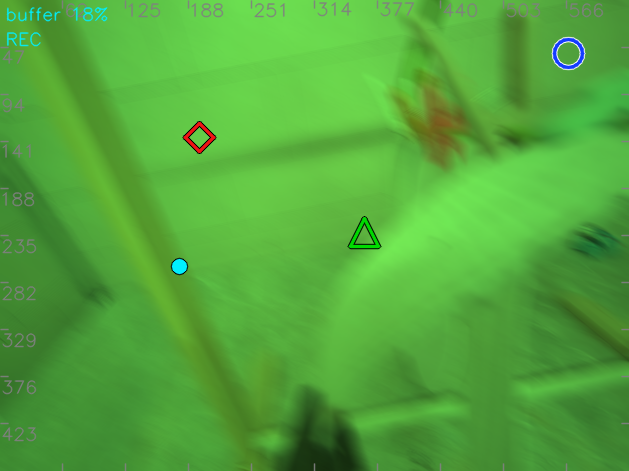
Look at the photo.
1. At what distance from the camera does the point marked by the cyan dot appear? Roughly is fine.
Approx. 0.17 m.
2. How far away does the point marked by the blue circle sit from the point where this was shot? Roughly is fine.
Approx. 0.46 m.
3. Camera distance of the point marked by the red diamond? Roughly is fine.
Approx. 0.48 m.
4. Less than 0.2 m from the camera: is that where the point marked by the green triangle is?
No.
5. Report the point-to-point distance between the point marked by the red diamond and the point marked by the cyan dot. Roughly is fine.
Approx. 0.38 m.
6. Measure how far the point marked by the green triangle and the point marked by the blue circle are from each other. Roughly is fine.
Approx. 0.46 m.
